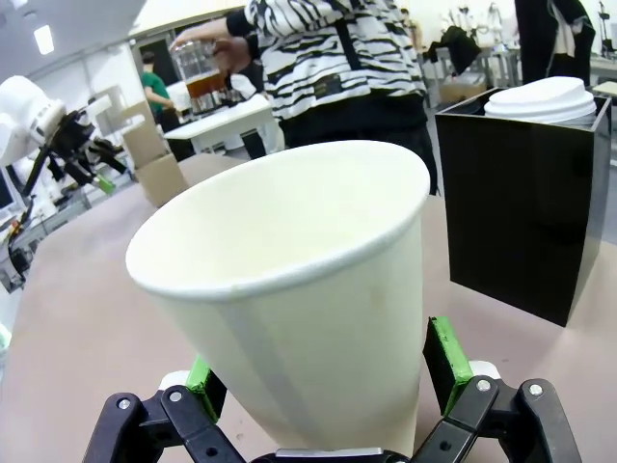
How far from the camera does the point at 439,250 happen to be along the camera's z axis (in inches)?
12.75

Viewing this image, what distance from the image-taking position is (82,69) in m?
4.799

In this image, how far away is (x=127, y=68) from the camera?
534.8 centimetres

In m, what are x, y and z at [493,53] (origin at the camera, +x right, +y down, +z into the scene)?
(2.423, -2.436, 3.704)

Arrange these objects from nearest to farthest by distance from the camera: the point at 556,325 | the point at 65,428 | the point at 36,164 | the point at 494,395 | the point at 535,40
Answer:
the point at 494,395 < the point at 556,325 < the point at 65,428 < the point at 36,164 < the point at 535,40

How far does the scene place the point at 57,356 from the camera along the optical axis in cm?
33.0

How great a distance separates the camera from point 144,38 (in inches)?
209.22

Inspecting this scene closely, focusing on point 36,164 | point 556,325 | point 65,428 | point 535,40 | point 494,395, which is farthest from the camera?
point 535,40

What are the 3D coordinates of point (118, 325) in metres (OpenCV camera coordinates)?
(-0.220, 0.100, 0.356)

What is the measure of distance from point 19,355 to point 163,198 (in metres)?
0.443

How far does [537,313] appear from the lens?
217 mm

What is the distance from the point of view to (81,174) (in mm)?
540

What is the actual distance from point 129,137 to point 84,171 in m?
0.176

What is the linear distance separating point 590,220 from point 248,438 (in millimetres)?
256

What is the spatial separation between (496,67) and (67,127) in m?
4.898

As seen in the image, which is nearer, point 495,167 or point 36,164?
point 495,167

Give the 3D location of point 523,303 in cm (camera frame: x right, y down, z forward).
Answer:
(16.0, 4.8, 22.6)

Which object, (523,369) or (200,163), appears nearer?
(523,369)

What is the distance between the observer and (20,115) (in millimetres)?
475

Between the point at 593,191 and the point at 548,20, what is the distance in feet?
9.395

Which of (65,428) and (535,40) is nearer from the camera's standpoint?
(65,428)

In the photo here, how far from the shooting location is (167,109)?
160.22 inches

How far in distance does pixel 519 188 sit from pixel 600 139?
2.49 inches
